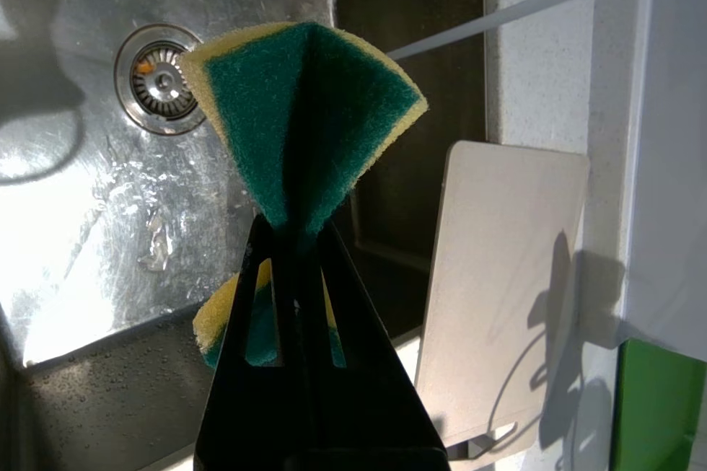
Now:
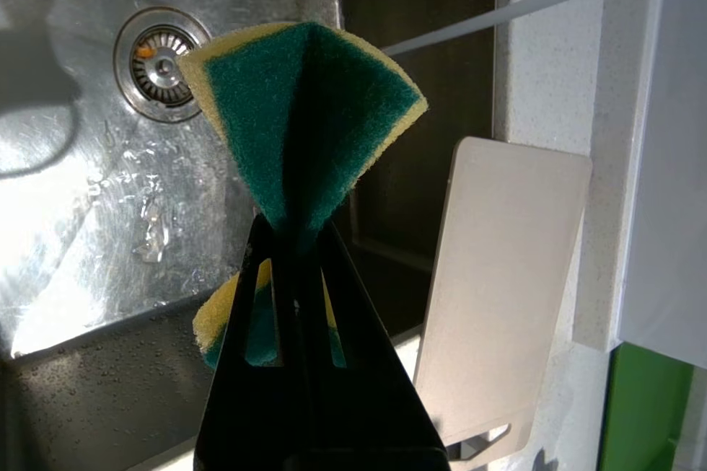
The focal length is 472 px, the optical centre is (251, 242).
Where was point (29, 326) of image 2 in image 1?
[39, 336]
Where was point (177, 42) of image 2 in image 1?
[176, 57]
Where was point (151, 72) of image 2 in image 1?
[151, 87]
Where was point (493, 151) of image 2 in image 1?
[487, 154]
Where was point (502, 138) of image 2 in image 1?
[496, 141]
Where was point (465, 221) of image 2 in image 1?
[461, 223]
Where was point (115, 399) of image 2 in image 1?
[123, 405]
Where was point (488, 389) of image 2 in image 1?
[491, 389]
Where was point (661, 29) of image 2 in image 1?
[653, 27]
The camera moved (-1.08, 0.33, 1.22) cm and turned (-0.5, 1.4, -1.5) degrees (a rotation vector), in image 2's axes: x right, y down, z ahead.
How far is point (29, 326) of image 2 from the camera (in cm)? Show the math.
Match in image 1: (39, 336)
Lens distortion: small
With the camera's turn undone = (39, 336) rotated by (0.5, -1.4, 1.5) degrees = (23, 327)
Parallax in x = 23 − 29 = -6 px, too small to triangulate
Estimated depth ≈ 47.2 cm
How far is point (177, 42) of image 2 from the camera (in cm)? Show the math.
Match in image 1: (176, 57)
Lens distortion: small
With the camera's turn undone = (176, 57) rotated by (0.5, -1.4, 1.5) degrees = (169, 49)
Parallax in x = 169 − 177 = -8 px, too small to triangulate
Estimated depth ≈ 50.1 cm
